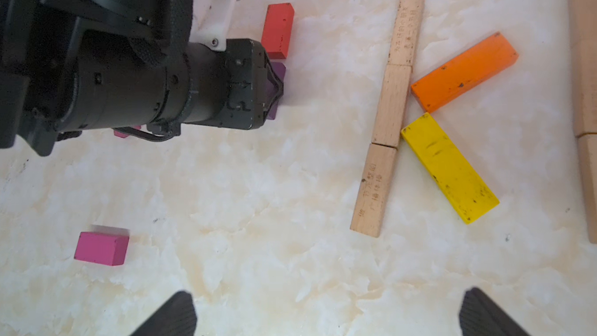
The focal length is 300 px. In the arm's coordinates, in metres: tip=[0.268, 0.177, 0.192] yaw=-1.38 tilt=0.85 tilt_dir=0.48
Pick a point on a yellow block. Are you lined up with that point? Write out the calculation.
Yellow block: pixel (456, 177)
Spot straight below the gripper: (386, 273)
Offset right in the image ≈ 0.064 m
Offset up in the image ≈ 0.072 m
Image right, in the arm's axes = (cos(yaw), sin(yaw)) = (cos(-1.38), sin(-1.38)) = (0.190, -0.982)
Image up, in the arm's axes = (-sin(yaw), cos(yaw)) = (0.982, 0.190)
Move = offset right × image right + offset up × image up = 0.064 × (0.190, -0.982) + 0.072 × (0.982, 0.190) = (0.083, -0.049) m
Target = tip + move = (0.268, 0.177) + (0.083, -0.049) = (0.351, 0.128) m
Distance to move = √(0.083² + (-0.049)²) = 0.096 m
Lined up (within 0.02 m)? 0.096 ≥ 0.02, so no
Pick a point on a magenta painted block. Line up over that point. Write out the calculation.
Magenta painted block: pixel (100, 247)
Spot straight below the gripper: (386, 273)
Offset right in the image ≈ -0.314 m
Offset up in the image ≈ 0.018 m
Image right, in the arm's axes = (cos(yaw), sin(yaw)) = (cos(-1.38), sin(-1.38)) = (0.190, -0.982)
Image up, in the arm's axes = (-sin(yaw), cos(yaw)) = (0.982, 0.190)
Move = offset right × image right + offset up × image up = -0.314 × (0.190, -0.982) + 0.018 × (0.982, 0.190) = (-0.042, 0.312) m
Target = tip + move = (0.268, 0.177) + (-0.042, 0.312) = (0.226, 0.489) m
Distance to move = √((-0.042)² + 0.312²) = 0.315 m
Lined up before the move (within 0.02 m)? 0.315 ≥ 0.02, so no
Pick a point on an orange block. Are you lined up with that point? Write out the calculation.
Orange block: pixel (491, 55)
Spot straight below the gripper: (386, 273)
Offset right in the image ≈ 0.106 m
Offset up in the image ≈ 0.172 m
Image right, in the arm's axes = (cos(yaw), sin(yaw)) = (cos(-1.38), sin(-1.38)) = (0.190, -0.982)
Image up, in the arm's axes = (-sin(yaw), cos(yaw)) = (0.982, 0.190)
Move = offset right × image right + offset up × image up = 0.106 × (0.190, -0.982) + 0.172 × (0.982, 0.190) = (0.189, -0.071) m
Target = tip + move = (0.268, 0.177) + (0.189, -0.071) = (0.457, 0.106) m
Distance to move = √(0.189² + (-0.071)²) = 0.202 m
Lined up (within 0.02 m)? 0.202 ≥ 0.02, so no
